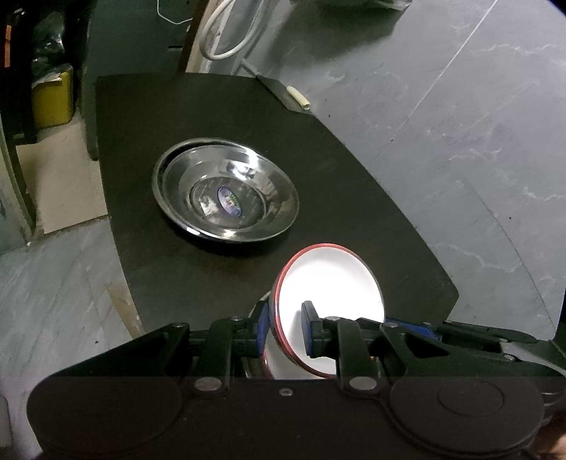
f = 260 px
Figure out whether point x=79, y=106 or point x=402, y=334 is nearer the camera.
The closer one is point x=402, y=334.

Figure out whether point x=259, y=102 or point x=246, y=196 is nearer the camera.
The closer one is point x=246, y=196.

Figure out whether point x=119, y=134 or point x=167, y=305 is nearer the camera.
The closer one is point x=167, y=305.

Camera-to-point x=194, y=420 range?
Maybe 45 mm.

